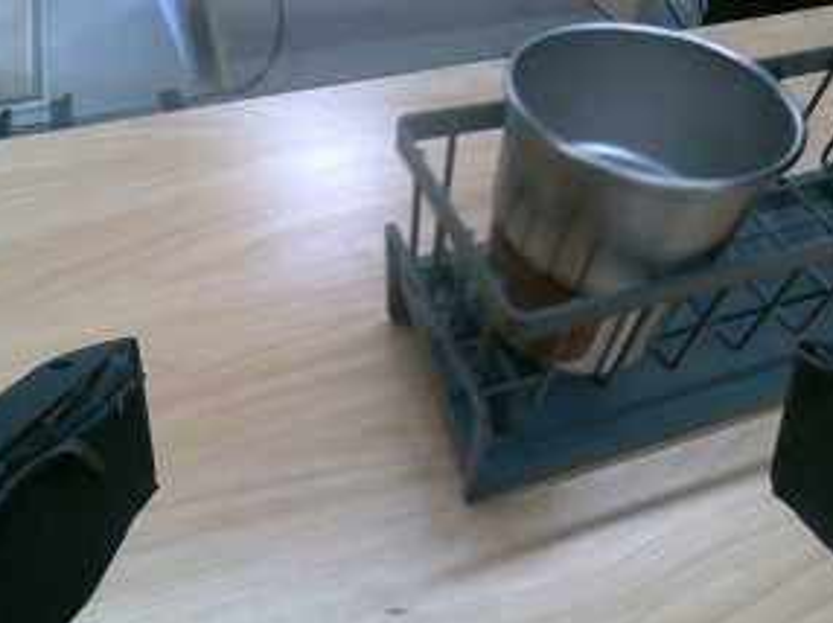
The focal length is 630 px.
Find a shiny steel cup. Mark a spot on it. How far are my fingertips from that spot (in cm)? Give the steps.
Where the fingertips would meet: pixel (452, 360), depth ≈ 11.2 cm
Shiny steel cup: pixel (656, 129), depth ≈ 20.6 cm
Forward = object depth - fingertip depth = 20.6 - 11.2 = 9.4 cm
Right of the fingertips ≈ 7.5 cm
Down from the fingertips ≈ -7.4 cm
Total distance = √(forward² + right² + down²) = √(9.4² + 7.5² + (-7.4)²) = 14.1 cm
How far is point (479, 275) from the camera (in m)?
0.166
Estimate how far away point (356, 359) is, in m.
0.271
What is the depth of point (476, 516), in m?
0.230
